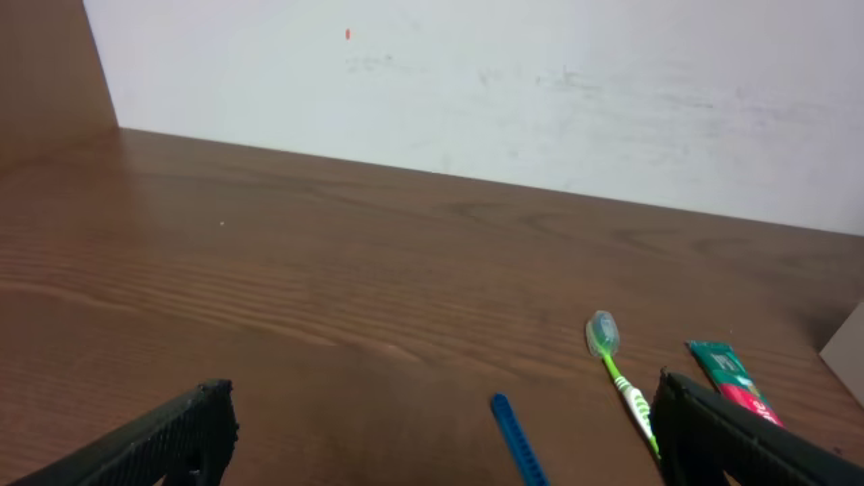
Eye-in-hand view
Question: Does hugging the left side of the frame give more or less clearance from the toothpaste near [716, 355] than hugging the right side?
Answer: more

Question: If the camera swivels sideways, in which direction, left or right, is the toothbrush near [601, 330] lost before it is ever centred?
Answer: left

